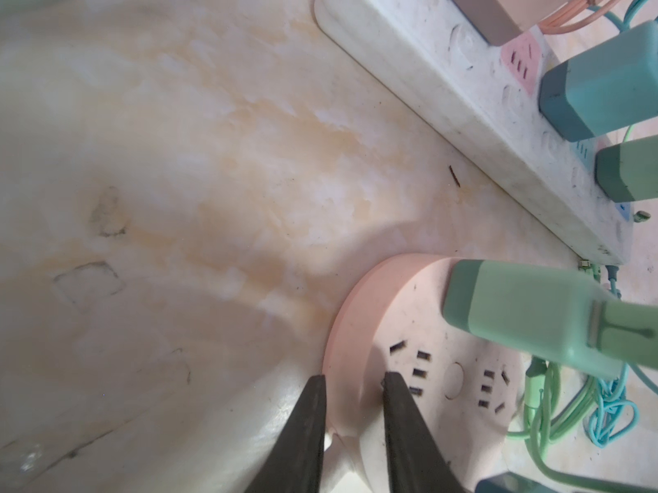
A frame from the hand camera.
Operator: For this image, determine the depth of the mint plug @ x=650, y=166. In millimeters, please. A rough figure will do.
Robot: The camera is separated from the mint plug @ x=650, y=166 by 157 mm.
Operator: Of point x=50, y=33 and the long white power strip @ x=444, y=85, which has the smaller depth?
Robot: When point x=50, y=33 and the long white power strip @ x=444, y=85 are compared by distance to the camera, the closer is point x=50, y=33.
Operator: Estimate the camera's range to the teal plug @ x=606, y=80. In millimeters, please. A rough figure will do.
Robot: The camera's distance to the teal plug @ x=606, y=80 comes out to 119 mm.
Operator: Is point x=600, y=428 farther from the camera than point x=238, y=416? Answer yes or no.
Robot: yes
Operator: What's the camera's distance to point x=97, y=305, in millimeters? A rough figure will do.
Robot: From the viewpoint of this photo, point x=97, y=305 is 86 mm away.
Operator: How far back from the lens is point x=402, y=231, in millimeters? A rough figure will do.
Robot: In this image, the depth of point x=402, y=231 is roughly 139 mm.
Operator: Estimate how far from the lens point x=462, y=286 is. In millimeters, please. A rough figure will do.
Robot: The photo places point x=462, y=286 at a depth of 105 mm.
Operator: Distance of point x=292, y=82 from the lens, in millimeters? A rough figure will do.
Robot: The camera sees point x=292, y=82 at a depth of 111 mm.
